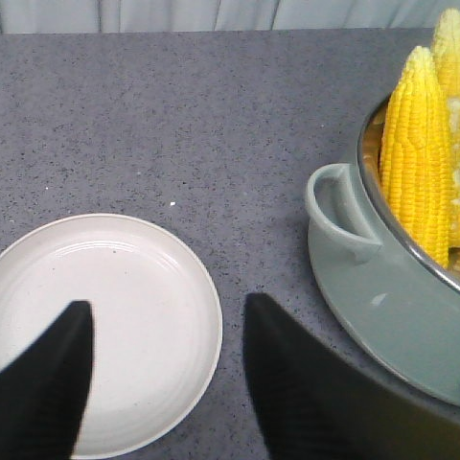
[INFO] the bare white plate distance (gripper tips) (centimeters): 28.4
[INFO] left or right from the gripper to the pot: right
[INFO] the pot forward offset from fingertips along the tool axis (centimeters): 15.6
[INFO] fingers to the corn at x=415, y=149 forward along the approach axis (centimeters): 22.1
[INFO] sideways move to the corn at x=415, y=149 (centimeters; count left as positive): -17.5
